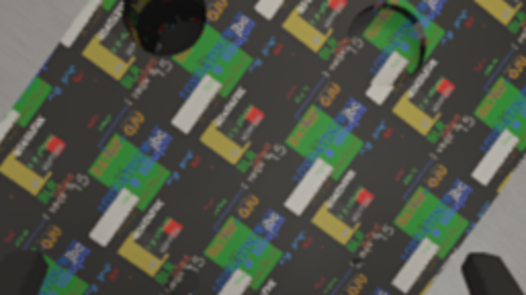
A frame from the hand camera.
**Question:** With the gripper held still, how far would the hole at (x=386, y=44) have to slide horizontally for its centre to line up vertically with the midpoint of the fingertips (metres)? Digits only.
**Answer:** 0.083

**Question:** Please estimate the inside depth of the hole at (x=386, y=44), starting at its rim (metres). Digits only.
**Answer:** 0.007

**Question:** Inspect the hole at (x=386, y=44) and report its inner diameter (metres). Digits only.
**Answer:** 0.031

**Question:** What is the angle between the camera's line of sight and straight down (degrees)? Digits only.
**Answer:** 2

